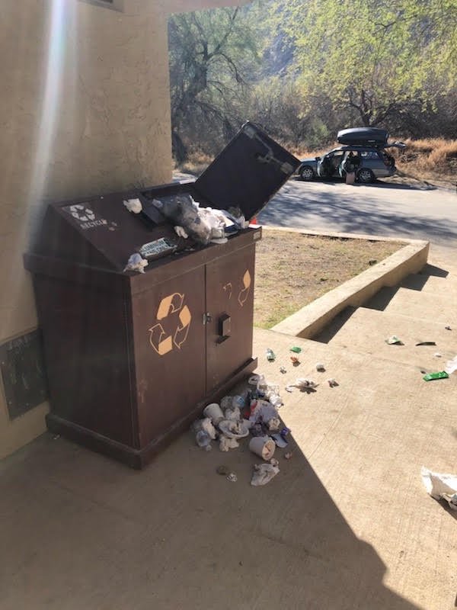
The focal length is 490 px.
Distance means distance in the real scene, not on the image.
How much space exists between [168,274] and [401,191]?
15392 millimetres

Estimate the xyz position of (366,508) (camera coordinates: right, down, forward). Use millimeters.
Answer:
(721, 1063, 2531)

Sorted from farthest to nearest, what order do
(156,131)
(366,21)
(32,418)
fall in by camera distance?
(366,21), (156,131), (32,418)

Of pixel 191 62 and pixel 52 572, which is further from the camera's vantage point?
pixel 191 62

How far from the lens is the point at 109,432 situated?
2.81 metres

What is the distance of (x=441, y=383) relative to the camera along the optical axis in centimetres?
376

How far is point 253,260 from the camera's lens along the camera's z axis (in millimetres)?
3455

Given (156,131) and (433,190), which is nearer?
(156,131)

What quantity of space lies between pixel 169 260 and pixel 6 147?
1019mm

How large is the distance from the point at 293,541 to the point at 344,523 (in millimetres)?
299

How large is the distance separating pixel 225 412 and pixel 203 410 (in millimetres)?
149

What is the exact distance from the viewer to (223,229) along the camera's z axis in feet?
10.0

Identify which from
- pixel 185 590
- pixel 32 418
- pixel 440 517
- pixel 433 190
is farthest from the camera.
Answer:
pixel 433 190

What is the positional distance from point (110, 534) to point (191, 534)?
1.28 feet

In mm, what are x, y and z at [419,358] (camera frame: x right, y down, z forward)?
(1704, 479, 4332)

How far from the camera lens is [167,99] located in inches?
138

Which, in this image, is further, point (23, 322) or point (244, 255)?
point (244, 255)

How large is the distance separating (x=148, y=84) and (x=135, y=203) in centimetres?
106

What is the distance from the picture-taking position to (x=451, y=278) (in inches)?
299

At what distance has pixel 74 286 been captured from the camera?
2.61 metres

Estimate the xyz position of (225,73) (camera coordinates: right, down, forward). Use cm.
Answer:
(-17, -1153, 2420)

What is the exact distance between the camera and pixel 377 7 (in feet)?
42.6

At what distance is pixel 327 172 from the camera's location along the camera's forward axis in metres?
18.7
